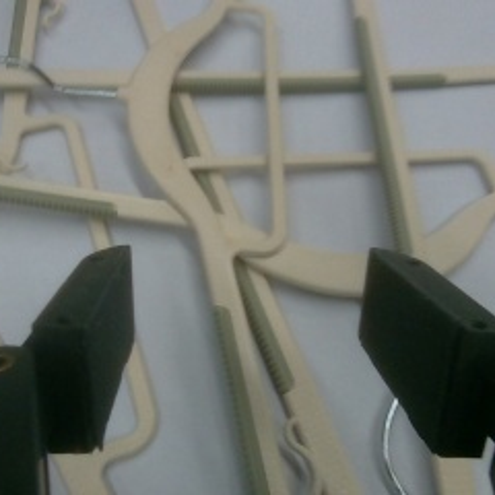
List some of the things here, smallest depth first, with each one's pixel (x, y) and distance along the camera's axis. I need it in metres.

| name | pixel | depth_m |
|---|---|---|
| beige plastic clothes hanger | [308, 430] | 0.156 |
| beige plastic clothes hanger | [147, 93] | 0.219 |

